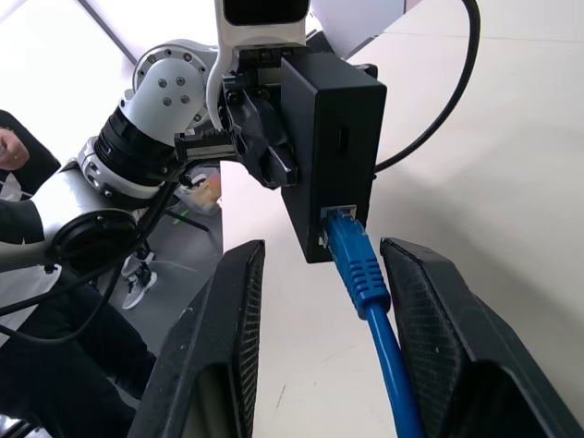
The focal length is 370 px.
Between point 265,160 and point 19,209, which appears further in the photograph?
point 19,209

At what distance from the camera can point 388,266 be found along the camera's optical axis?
9.2cm

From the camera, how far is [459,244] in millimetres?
238

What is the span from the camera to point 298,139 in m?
0.121

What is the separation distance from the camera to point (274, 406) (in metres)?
0.231

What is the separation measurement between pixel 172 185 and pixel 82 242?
7.7 centimetres

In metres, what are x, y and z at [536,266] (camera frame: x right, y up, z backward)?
(0.134, -0.026, -0.200)

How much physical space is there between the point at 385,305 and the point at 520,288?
0.148 m

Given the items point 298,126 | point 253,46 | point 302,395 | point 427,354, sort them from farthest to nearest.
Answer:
point 302,395 → point 253,46 → point 298,126 → point 427,354

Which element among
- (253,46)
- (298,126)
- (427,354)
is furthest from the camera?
(253,46)

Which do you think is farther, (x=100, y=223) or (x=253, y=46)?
(x=100, y=223)

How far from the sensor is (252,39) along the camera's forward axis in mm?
164

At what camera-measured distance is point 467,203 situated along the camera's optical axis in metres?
0.258

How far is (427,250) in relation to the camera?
0.274ft

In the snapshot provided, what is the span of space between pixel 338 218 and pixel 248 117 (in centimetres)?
5.8

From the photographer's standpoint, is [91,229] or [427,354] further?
[91,229]

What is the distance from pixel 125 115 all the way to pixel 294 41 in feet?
0.428

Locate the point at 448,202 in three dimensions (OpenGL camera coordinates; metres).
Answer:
(0.114, 0.012, -0.268)

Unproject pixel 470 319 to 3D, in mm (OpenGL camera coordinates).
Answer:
(30, -17, -62)

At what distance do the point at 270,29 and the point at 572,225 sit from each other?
19.3 centimetres

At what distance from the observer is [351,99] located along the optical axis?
103 millimetres

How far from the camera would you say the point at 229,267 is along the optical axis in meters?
0.077

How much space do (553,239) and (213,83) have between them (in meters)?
0.202
